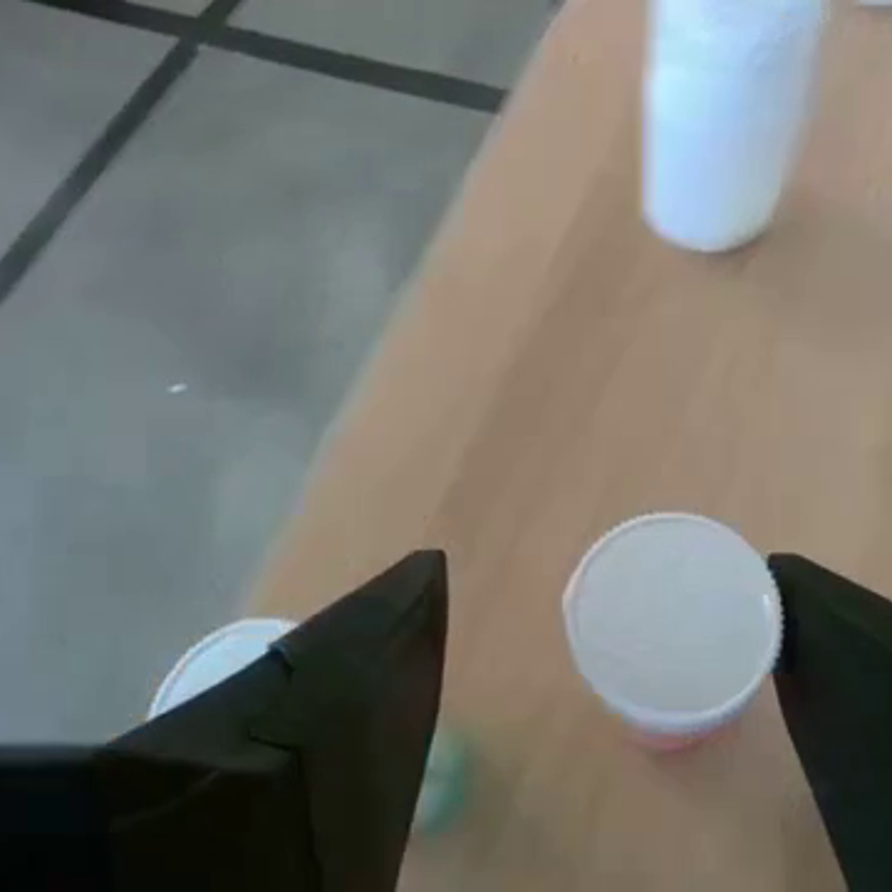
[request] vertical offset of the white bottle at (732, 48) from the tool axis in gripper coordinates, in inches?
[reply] Up: 3.0 in.
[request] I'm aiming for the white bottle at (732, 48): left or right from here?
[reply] Right.
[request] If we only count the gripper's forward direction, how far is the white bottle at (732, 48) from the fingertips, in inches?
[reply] 2.6 in.
